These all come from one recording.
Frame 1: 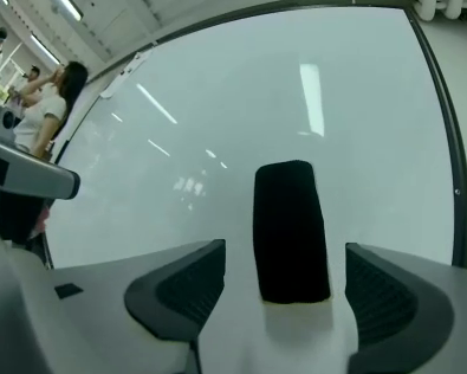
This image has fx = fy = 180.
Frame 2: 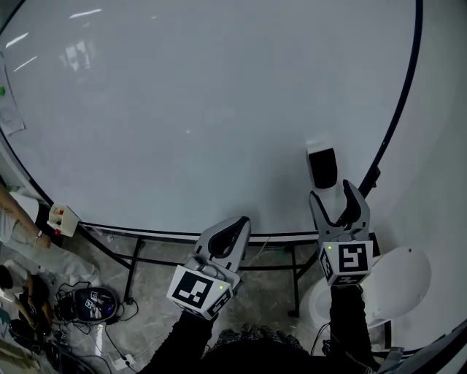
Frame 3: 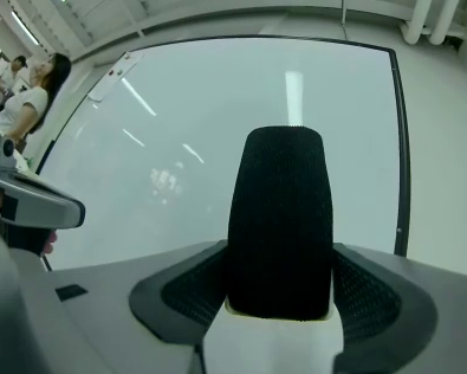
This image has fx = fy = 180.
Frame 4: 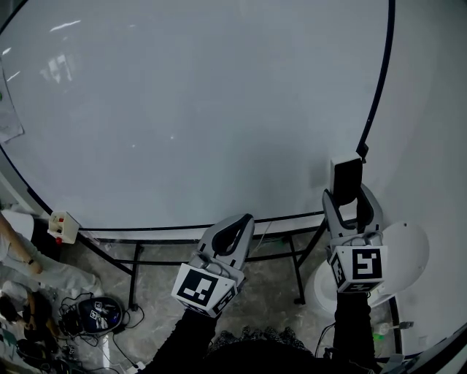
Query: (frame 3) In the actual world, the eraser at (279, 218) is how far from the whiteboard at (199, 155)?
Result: 0.272 meters.
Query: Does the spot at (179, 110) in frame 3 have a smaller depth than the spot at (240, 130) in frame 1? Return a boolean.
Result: False
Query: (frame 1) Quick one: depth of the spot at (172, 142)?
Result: 0.293 meters.
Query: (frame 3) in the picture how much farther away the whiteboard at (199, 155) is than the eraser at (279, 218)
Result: 0.245 meters.
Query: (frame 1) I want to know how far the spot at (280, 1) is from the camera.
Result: 0.992 meters.
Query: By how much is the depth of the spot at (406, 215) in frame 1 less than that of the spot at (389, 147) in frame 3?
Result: 0.108 meters.
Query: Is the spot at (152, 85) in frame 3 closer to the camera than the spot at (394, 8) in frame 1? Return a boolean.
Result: False
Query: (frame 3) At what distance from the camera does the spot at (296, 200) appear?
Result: 0.095 meters.
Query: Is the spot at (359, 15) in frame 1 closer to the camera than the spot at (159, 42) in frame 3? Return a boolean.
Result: True
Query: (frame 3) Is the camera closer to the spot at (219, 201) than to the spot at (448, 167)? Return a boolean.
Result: True
